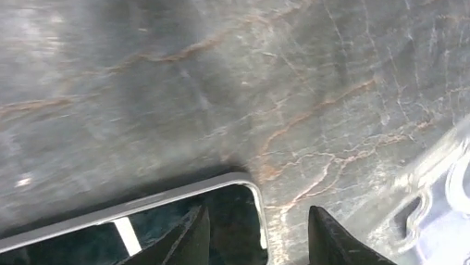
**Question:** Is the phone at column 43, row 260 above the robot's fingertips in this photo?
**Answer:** No.

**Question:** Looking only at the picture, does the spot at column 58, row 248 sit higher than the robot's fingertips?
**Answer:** No.

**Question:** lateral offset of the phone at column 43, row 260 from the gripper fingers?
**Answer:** 97 millimeters to the left.

